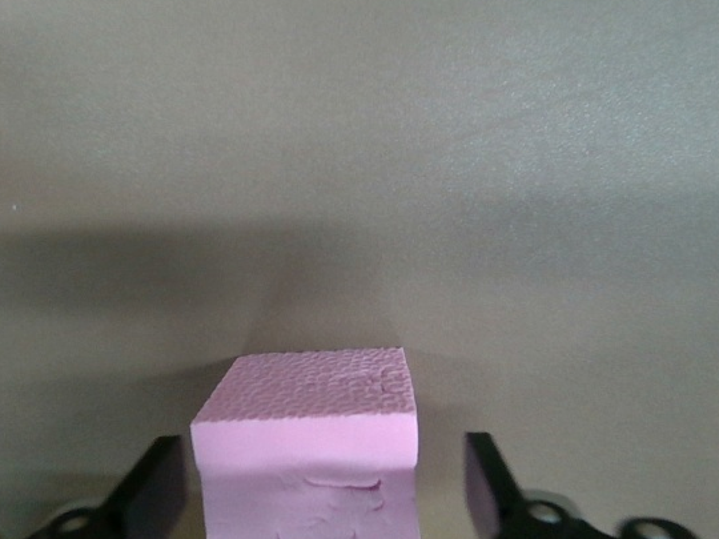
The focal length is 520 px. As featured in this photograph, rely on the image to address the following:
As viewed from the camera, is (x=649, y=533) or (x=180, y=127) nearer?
(x=649, y=533)

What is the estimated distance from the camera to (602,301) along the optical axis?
7.25 inches

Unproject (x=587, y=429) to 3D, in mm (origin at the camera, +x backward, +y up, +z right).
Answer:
(-191, -59, 84)

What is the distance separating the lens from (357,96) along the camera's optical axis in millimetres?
175

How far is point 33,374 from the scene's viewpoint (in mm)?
190

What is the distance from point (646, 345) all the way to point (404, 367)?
93 millimetres

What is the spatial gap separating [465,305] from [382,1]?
108 mm

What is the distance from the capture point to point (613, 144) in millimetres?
176

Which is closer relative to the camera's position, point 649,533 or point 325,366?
point 649,533

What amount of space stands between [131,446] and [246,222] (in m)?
0.096

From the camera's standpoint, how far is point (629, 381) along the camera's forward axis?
18.8 centimetres

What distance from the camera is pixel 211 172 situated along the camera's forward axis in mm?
179

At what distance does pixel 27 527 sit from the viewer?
0.199m

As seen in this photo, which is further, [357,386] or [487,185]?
[487,185]

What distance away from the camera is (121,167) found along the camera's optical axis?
17.9 cm

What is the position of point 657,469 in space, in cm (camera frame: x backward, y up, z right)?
(-19.3, -7.5, 11.1)

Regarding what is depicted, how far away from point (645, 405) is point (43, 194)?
231mm

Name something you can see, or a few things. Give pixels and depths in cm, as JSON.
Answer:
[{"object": "pink block", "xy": [309, 471], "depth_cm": 12.8}]
